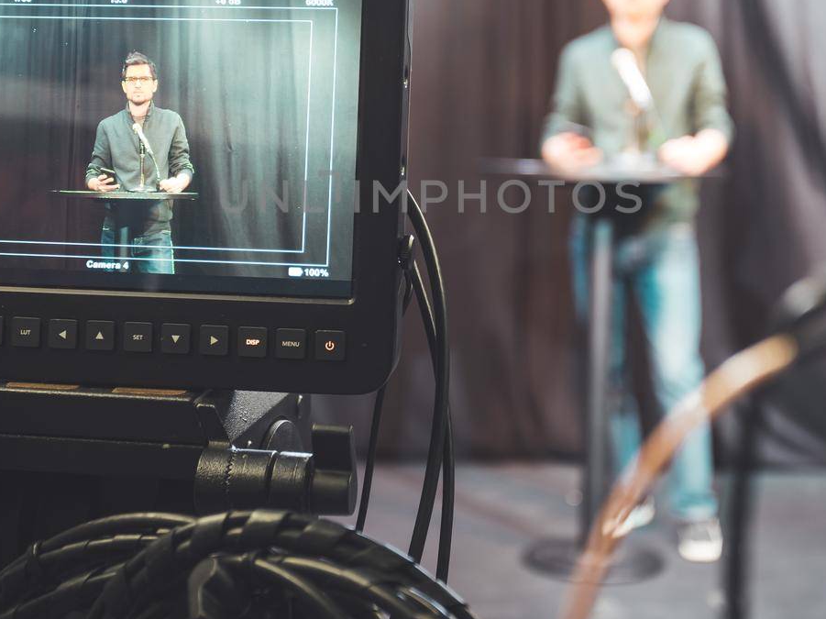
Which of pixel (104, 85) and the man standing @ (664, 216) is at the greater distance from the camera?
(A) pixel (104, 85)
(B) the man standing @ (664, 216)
(B) the man standing @ (664, 216)
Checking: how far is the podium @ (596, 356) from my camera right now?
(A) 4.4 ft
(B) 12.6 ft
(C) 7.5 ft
(B) 12.6 ft
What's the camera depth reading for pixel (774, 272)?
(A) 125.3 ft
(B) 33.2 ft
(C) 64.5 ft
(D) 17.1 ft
(D) 17.1 ft
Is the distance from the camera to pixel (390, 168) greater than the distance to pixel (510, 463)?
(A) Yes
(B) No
(B) No
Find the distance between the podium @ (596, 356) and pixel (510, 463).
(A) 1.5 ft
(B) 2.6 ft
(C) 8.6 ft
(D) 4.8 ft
(D) 4.8 ft
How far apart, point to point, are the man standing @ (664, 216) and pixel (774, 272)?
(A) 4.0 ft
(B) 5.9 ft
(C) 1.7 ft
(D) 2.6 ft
(A) 4.0 ft
